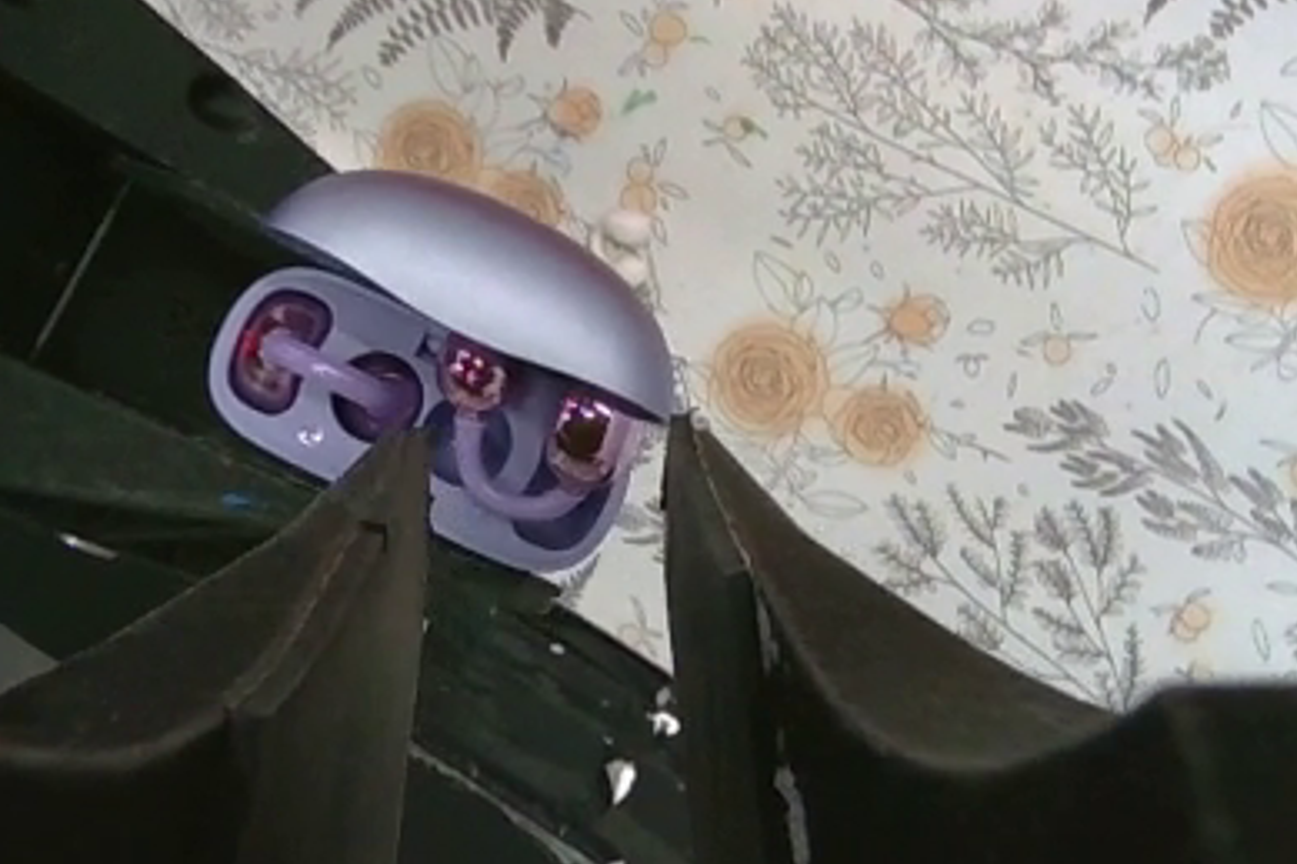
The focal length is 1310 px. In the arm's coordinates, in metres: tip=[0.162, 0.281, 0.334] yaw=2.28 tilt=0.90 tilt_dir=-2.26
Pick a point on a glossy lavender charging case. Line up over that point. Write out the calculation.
Glossy lavender charging case: at (441, 311)
Going straight down, the gripper lands at: (606, 429)
Offset right in the picture ≈ -0.018 m
Offset up in the picture ≈ 0.016 m
Picture right, in the arm's axes = (cos(yaw), sin(yaw)) = (cos(2.28), sin(2.28)) = (-0.651, 0.759)
Picture up, in the arm's axes = (-sin(yaw), cos(yaw)) = (-0.759, -0.651)
Move = offset right · picture right + offset up · picture up = -0.018 · (-0.651, 0.759) + 0.016 · (-0.759, -0.651) = (0.000, -0.024) m
Target = tip + move = (0.162, 0.281) + (0.000, -0.024) = (0.162, 0.257) m
Distance to move = √(0.000² + (-0.024)²) = 0.024 m
Lined up already (within 0.02 m)? 0.024 ≥ 0.02, so no
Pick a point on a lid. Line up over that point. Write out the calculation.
Lid: at (501, 278)
Going straight down, the gripper lands at: (606, 429)
Offset right in the picture ≈ -0.011 m
Offset up in the picture ≈ 0.021 m
Picture right, in the arm's axes = (cos(yaw), sin(yaw)) = (cos(2.28), sin(2.28)) = (-0.651, 0.759)
Picture up, in the arm's axes = (-sin(yaw), cos(yaw)) = (-0.759, -0.651)
Move = offset right · picture right + offset up · picture up = -0.011 · (-0.651, 0.759) + 0.021 · (-0.759, -0.651) = (-0.009, -0.022) m
Target = tip + move = (0.162, 0.281) + (-0.009, -0.022) = (0.153, 0.259) m
Distance to move = √((-0.009)² + (-0.022)²) = 0.024 m
Lined up already (within 0.02 m)? 0.024 ≥ 0.02, so no
